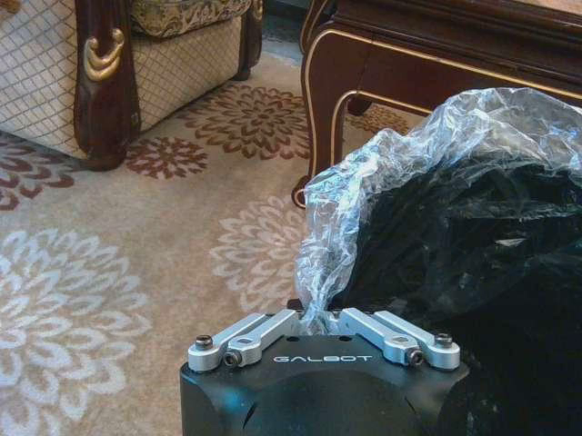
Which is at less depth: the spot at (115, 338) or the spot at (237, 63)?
The spot at (115, 338)
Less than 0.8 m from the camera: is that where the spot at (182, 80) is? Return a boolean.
False
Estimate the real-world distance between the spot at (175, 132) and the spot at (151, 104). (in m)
0.145 m
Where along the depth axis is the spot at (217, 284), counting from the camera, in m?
0.705 m
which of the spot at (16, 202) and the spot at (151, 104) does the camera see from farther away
The spot at (151, 104)
